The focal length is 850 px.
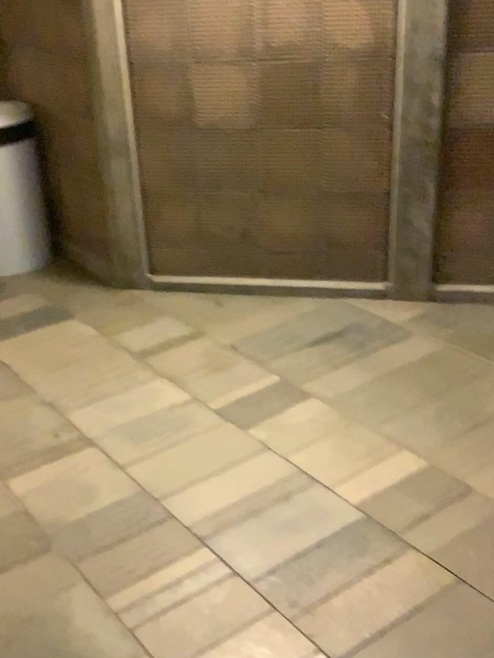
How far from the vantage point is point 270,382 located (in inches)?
114

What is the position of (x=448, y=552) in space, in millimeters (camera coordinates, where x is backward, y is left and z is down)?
(-2107, -497, 553)

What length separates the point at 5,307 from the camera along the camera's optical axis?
357 centimetres

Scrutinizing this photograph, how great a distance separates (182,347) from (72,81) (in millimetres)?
1247

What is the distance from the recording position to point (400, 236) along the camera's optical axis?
11.1 feet

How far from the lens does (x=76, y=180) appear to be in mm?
3732

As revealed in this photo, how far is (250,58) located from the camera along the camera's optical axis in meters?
3.19

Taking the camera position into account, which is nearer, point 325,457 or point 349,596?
point 349,596

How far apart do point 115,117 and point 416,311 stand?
142 cm

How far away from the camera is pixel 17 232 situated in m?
3.86

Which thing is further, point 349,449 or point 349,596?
point 349,449

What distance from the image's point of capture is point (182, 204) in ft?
11.6

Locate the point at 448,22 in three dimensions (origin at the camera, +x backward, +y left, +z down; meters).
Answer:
(-3.00, -0.71, -1.08)

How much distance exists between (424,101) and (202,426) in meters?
1.46

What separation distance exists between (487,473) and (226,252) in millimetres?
1590

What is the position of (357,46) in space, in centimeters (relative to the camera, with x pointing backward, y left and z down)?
(-310, -40, -103)

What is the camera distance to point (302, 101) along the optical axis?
3225mm

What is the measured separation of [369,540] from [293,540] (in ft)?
0.62

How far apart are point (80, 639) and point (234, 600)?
365 mm

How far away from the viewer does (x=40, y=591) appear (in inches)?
79.5
